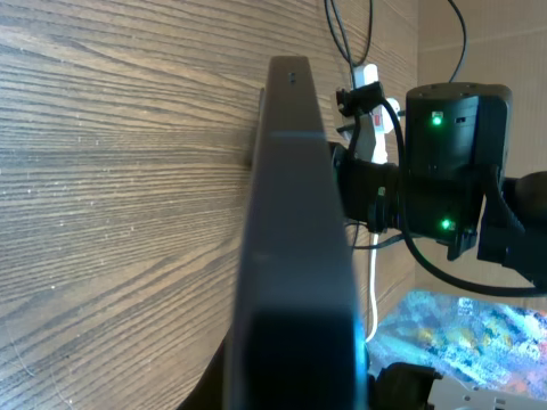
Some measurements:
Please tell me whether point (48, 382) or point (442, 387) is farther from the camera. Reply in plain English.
Between point (48, 382) and point (442, 387), the greater distance from the camera belongs to point (442, 387).
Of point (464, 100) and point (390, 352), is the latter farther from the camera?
yes
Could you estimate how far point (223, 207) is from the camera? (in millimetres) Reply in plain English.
The photo places point (223, 207) at a depth of 368 mm.
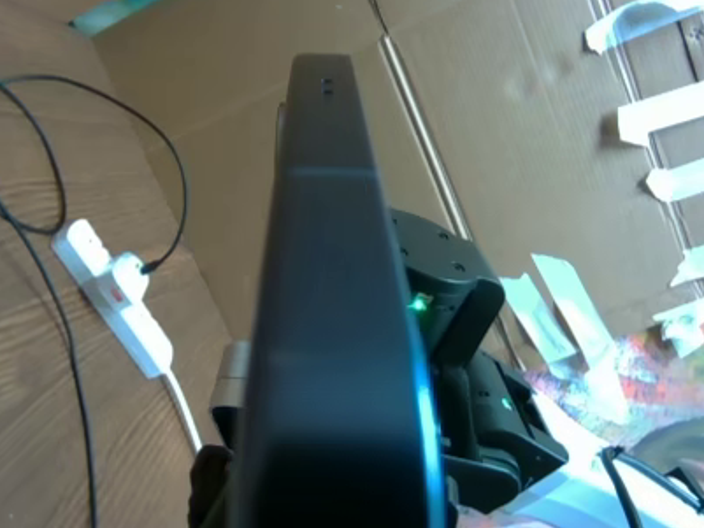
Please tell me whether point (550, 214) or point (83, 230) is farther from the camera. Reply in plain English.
Between point (550, 214) and point (83, 230), the greater distance from the camera belongs to point (550, 214).
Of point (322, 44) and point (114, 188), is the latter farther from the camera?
no
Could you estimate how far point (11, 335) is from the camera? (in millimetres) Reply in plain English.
The photo places point (11, 335) at a depth of 466 mm.
